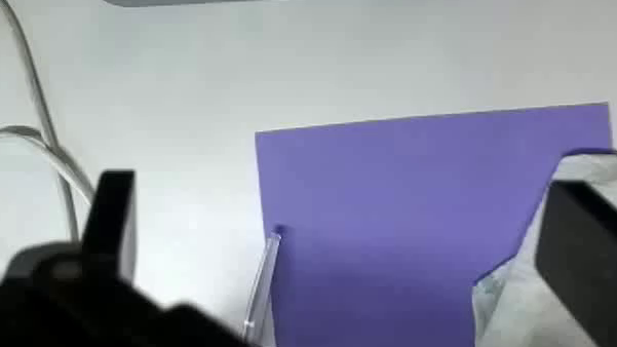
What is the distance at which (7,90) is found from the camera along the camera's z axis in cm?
63.3

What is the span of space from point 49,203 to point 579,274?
1.827 feet

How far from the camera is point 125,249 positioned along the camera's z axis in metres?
0.130

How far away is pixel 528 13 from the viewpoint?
1.879 ft

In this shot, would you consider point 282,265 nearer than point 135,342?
No

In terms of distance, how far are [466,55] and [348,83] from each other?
0.292 feet

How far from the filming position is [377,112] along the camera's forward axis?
59.4 centimetres

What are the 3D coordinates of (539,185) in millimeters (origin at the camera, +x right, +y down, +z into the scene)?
(166, 7, 585)

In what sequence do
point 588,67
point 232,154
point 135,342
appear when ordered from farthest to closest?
1. point 232,154
2. point 588,67
3. point 135,342

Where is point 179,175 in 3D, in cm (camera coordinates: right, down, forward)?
(-10.8, 0.1, 62.1)

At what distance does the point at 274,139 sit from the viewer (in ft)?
1.989

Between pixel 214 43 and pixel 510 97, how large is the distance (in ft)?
0.756

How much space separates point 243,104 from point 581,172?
9.86 inches

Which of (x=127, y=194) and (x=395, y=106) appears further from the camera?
(x=395, y=106)

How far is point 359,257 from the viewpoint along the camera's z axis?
0.607m

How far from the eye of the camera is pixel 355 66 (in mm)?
592

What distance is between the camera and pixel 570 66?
0.573 metres

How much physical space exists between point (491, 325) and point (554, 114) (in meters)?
0.159

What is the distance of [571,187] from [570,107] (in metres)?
0.440

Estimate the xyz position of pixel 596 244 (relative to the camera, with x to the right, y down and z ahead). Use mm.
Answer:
(52, 13, 148)

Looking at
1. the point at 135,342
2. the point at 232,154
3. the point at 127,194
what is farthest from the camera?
the point at 232,154

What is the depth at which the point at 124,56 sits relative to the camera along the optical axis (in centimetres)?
61.7

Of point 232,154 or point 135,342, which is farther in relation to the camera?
point 232,154
